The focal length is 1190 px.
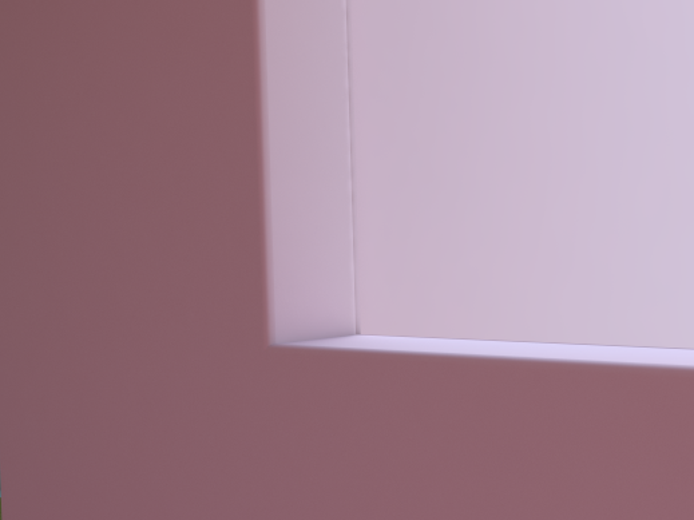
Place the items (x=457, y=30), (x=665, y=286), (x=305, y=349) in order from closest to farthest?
(x=305, y=349), (x=457, y=30), (x=665, y=286)

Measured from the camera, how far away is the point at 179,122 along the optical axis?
2.65 metres

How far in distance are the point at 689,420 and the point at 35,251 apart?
212 centimetres

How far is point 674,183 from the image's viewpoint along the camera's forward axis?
11.1 feet

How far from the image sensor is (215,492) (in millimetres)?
2568

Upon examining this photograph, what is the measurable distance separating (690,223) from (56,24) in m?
1.85

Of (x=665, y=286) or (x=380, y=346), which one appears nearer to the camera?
(x=380, y=346)

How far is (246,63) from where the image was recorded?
2438mm

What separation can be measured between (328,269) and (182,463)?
0.58m

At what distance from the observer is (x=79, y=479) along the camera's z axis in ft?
10.1

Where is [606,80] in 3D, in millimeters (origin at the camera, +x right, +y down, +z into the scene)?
(696, -480, 3211)

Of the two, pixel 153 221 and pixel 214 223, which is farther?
pixel 153 221

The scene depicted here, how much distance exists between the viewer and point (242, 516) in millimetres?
2489

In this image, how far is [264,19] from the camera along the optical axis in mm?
2418

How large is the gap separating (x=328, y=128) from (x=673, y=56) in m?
1.34

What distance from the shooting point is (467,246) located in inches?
113

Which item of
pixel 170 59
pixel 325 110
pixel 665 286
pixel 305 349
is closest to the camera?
pixel 305 349

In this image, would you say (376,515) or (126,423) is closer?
(376,515)

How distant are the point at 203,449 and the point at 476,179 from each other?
93 cm

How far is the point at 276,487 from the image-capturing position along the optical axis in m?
2.39

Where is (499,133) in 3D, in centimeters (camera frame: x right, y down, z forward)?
(38, -31, 295)

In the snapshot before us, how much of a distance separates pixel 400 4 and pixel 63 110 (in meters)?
0.95

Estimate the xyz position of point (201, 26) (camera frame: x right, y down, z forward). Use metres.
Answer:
(-0.32, -0.51, 2.57)
